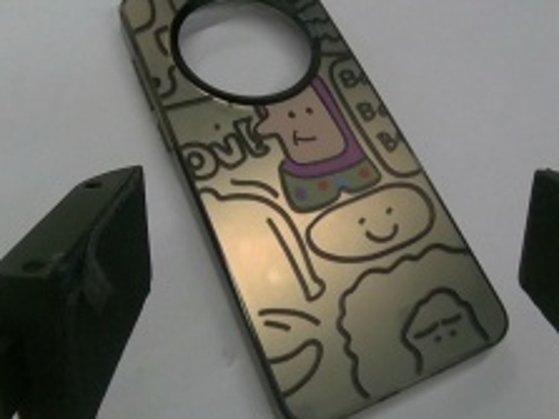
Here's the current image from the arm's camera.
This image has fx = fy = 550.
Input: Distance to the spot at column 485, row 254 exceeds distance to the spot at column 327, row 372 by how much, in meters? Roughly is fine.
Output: 0.04
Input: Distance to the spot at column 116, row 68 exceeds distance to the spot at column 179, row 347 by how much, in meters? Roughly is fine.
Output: 0.04
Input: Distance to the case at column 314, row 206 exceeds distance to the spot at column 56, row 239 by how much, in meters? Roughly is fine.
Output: 0.10
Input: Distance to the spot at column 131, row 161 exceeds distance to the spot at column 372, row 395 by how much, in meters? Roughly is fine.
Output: 0.03
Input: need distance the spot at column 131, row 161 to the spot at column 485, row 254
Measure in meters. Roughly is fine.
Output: 0.13
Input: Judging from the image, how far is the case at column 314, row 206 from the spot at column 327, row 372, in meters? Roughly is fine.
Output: 0.05
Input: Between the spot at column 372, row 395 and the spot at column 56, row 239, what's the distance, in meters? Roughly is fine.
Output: 0.11
